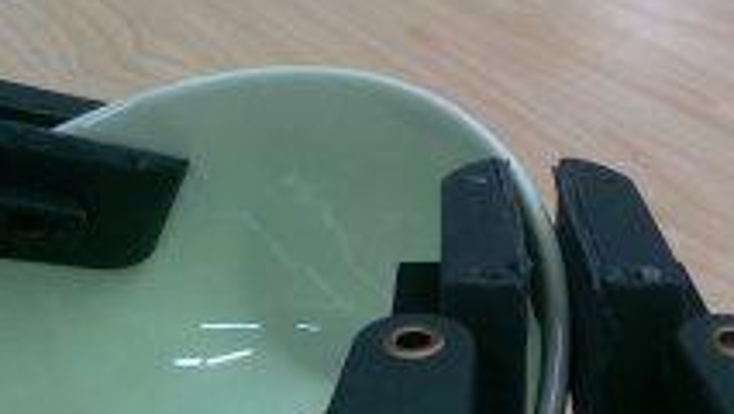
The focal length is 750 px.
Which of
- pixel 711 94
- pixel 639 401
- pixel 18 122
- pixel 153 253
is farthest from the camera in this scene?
pixel 711 94

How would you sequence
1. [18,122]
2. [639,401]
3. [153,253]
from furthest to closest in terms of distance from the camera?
[153,253] → [18,122] → [639,401]

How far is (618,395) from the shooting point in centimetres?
7.2

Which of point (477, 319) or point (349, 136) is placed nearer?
point (477, 319)

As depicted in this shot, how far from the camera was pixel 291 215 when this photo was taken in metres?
0.160

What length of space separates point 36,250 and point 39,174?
14 mm

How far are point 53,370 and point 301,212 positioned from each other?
2.13 inches

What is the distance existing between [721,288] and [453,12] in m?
0.203

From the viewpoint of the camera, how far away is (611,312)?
7.1cm

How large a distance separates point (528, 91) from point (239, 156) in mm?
218

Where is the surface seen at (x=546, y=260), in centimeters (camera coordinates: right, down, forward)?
(2.1, 0.6, 8.6)

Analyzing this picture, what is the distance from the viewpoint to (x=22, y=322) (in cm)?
14.2

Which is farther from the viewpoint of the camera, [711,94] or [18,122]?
[711,94]

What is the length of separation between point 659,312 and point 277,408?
4.44 inches

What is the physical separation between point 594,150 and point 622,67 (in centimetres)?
6.9

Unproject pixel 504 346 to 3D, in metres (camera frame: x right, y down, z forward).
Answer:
(0.014, 0.014, 0.074)

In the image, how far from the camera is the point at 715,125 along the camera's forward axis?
0.321 meters

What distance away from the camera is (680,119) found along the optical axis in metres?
0.323

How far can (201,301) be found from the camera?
16.5 centimetres

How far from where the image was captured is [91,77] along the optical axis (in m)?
0.340

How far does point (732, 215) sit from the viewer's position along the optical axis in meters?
0.280

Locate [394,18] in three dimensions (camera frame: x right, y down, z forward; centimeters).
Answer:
(1.5, -9.6, 38.0)

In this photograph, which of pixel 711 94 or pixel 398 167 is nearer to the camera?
pixel 398 167
